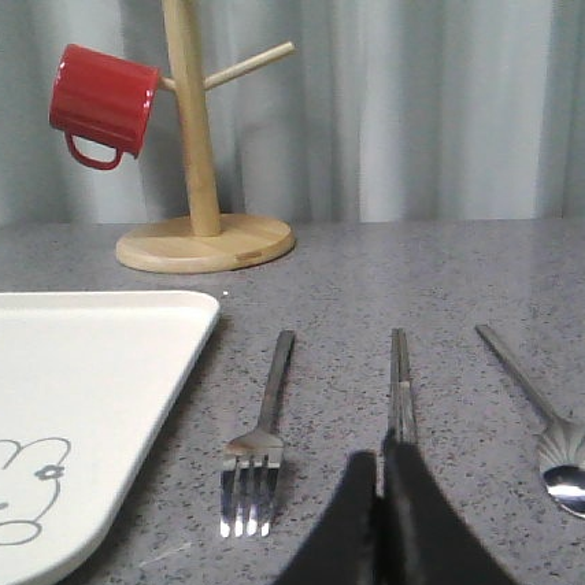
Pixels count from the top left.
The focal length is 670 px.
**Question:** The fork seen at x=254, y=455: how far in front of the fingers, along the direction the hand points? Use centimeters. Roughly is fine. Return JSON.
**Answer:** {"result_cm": 14}

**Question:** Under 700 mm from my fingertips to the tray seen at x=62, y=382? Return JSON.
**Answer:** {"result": true}

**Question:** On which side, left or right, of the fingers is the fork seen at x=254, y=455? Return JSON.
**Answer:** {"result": "left"}

